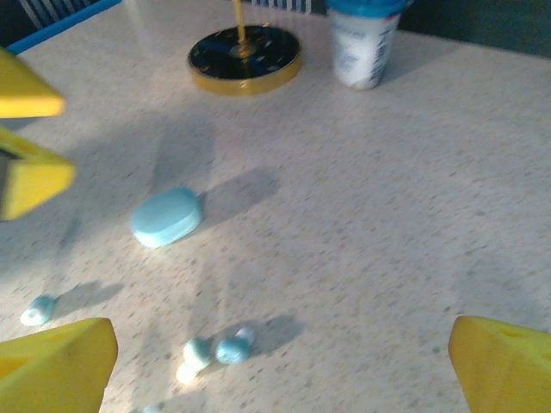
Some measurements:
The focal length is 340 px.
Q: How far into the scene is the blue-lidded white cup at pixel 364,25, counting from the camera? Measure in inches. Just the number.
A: 13.3
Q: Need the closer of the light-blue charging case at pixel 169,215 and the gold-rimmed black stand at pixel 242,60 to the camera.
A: light-blue charging case
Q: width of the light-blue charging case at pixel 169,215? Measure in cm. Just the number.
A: 5.9
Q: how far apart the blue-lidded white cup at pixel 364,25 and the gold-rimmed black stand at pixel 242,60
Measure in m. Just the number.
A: 0.164
